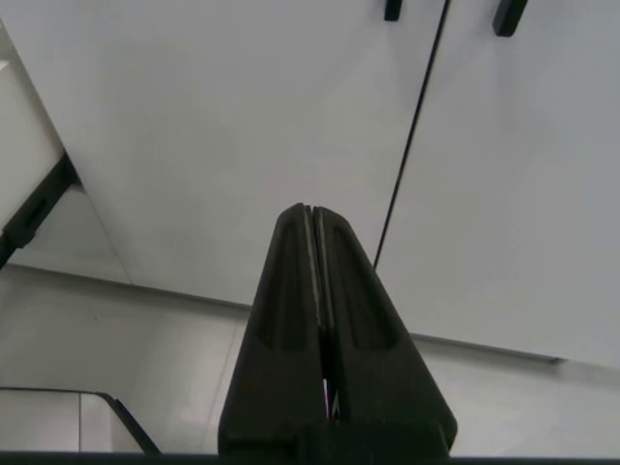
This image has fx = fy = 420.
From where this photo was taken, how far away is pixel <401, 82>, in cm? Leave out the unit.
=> 38.1
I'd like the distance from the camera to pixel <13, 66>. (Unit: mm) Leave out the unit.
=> 425
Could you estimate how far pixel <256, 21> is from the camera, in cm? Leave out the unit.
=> 35.1
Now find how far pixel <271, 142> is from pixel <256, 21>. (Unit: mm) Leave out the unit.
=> 130
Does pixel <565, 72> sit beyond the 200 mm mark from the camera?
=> yep
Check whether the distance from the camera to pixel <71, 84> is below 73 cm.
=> yep
